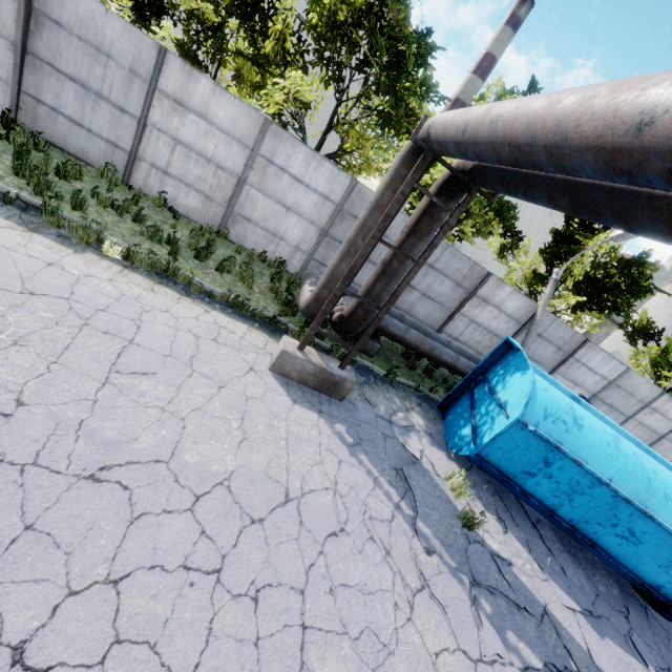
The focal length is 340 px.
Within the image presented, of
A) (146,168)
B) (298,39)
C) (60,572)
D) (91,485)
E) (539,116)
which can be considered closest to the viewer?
(539,116)

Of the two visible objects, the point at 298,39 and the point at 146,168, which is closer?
the point at 146,168

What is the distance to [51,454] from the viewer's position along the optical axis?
3.61 meters

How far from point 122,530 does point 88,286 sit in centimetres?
435

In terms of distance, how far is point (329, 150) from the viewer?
73.1 m

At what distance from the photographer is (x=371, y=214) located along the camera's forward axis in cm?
614

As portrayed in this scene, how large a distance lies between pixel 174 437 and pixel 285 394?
232 centimetres

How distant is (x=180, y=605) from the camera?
3.21m

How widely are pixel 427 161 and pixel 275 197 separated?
20.8ft

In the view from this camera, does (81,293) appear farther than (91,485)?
Yes

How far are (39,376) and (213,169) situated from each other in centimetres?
791

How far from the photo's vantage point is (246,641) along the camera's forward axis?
3.28 m

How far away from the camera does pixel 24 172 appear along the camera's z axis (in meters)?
7.25

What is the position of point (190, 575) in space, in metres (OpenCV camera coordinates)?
(-1.49, 2.46, 3.44)

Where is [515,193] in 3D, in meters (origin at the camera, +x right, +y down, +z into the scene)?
(2.25, -1.79, 4.23)

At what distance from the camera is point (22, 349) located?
4340 millimetres

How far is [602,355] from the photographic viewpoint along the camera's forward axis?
14344 mm

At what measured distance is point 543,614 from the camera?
571 cm

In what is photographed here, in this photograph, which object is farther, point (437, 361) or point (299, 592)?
point (437, 361)

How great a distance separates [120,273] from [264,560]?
19.1 ft

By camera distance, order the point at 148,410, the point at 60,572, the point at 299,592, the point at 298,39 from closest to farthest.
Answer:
the point at 60,572
the point at 299,592
the point at 148,410
the point at 298,39

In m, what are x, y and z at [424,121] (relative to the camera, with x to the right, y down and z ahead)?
(1.32, -3.18, 4.98)

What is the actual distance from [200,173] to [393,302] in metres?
7.49
